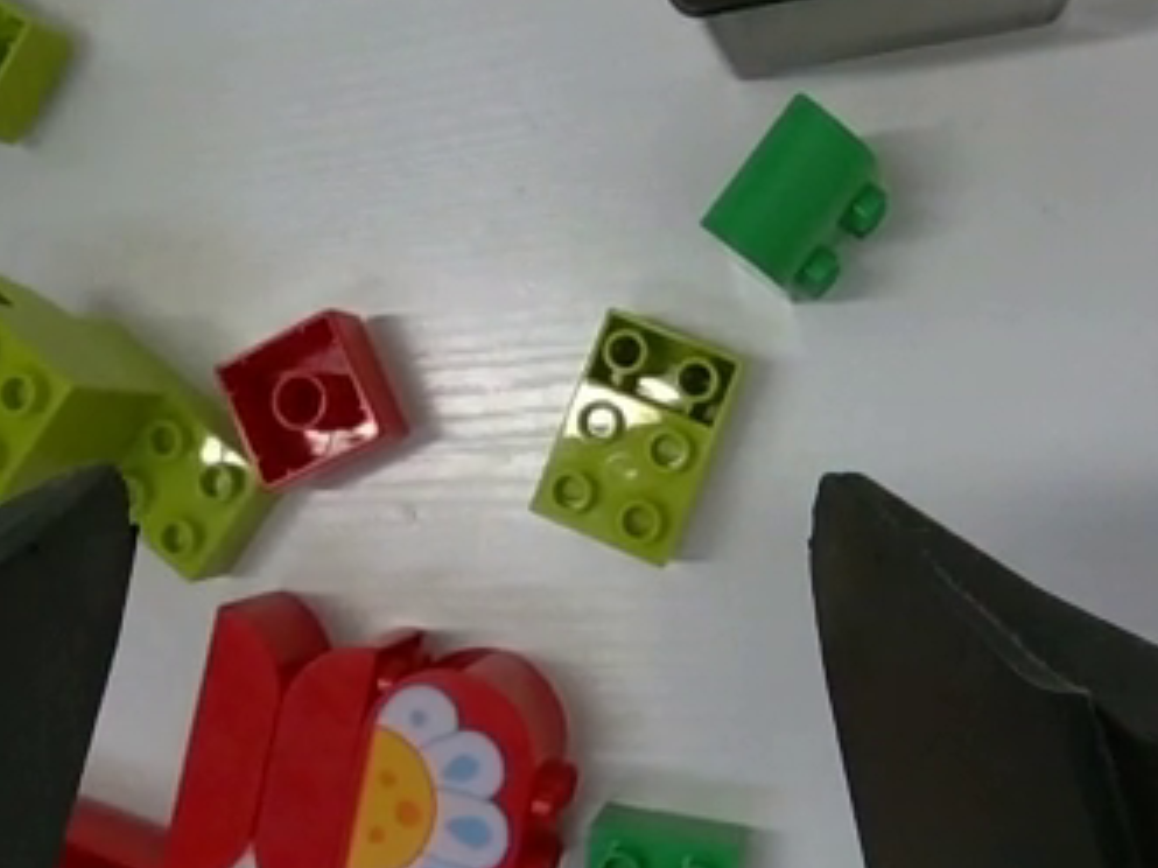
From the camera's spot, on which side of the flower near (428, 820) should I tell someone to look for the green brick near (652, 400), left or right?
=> right
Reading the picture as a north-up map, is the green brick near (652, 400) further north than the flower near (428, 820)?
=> yes
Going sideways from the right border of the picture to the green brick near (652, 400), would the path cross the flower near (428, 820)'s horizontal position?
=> no
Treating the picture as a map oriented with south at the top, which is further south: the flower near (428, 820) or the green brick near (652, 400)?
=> the green brick
